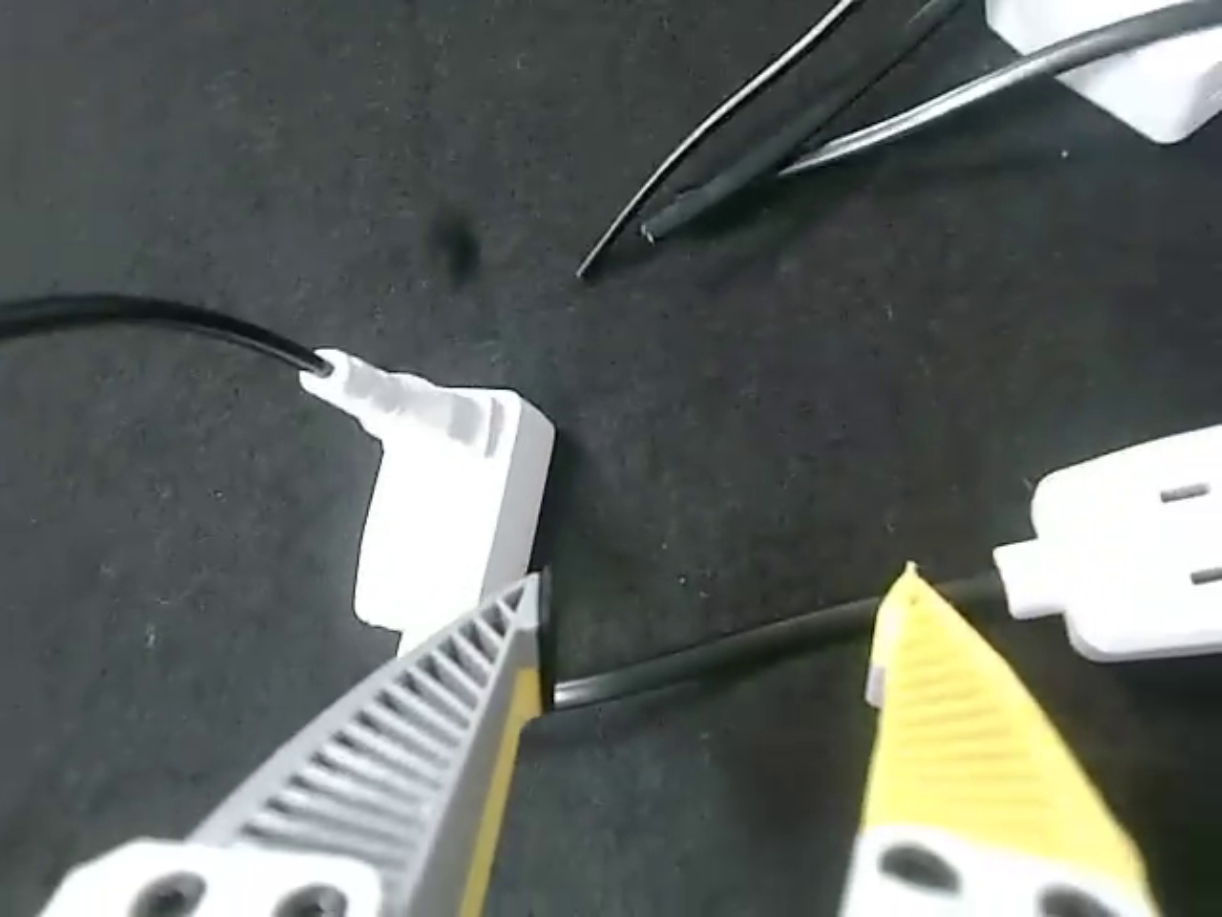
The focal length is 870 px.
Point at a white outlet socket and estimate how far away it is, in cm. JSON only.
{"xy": [1137, 554], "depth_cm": 12.3}
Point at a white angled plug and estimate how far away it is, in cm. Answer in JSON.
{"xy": [449, 505], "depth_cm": 16.4}
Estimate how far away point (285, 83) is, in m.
0.247
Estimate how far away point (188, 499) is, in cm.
21.1
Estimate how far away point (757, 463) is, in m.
0.165
